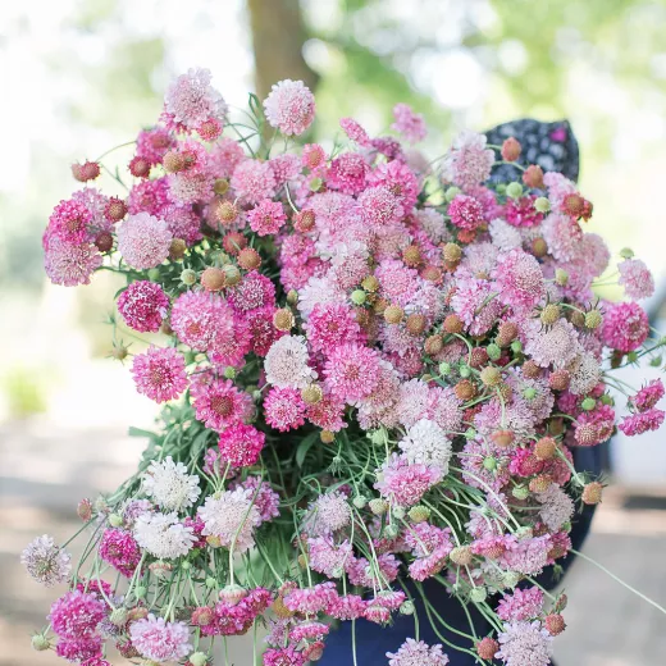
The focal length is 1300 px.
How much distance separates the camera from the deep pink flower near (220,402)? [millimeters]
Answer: approximately 1054mm
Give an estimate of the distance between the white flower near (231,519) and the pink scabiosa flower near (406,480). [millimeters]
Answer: approximately 142mm
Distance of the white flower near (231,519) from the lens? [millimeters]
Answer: approximately 1027mm
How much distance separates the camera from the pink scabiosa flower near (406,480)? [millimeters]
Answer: approximately 1024mm
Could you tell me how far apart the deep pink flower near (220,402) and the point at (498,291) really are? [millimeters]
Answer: approximately 244mm
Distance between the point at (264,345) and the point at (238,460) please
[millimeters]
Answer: approximately 98mm
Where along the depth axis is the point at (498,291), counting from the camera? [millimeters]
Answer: approximately 1065mm
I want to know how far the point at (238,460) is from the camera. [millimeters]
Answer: approximately 1057mm
